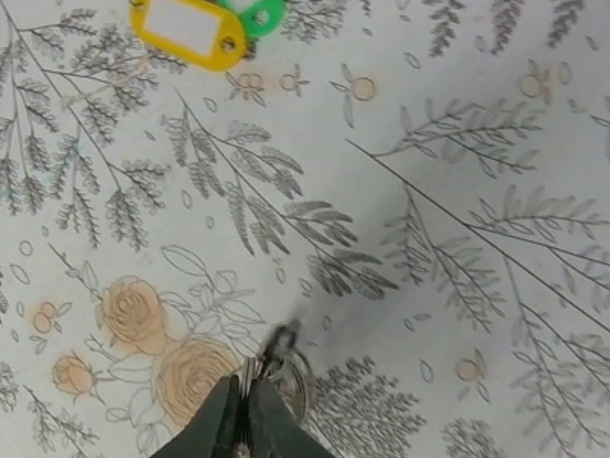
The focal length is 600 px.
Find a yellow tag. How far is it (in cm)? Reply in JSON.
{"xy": [174, 20], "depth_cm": 22.4}
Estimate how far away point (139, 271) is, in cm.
24.0
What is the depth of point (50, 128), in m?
0.244
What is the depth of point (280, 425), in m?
0.109
